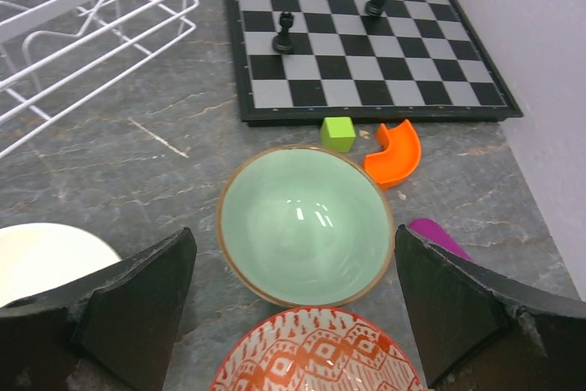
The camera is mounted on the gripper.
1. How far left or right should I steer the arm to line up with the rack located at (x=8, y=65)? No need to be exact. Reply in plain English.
Taken left-right from the claw, the rack located at (x=8, y=65) is located 11 in to the left.
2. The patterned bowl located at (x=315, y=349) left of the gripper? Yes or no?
no
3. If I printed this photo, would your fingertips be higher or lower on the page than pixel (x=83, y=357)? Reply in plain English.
The fingertips are higher in the photo.
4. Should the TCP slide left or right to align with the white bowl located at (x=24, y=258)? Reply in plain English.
To grasp the white bowl located at (x=24, y=258), the jaws have to slide left.
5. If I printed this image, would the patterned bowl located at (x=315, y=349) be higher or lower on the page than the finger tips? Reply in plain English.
The patterned bowl located at (x=315, y=349) is lower in the image.
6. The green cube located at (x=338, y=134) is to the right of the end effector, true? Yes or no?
yes
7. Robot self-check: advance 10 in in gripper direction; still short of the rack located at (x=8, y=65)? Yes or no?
no
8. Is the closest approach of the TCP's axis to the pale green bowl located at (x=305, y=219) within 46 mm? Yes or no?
no
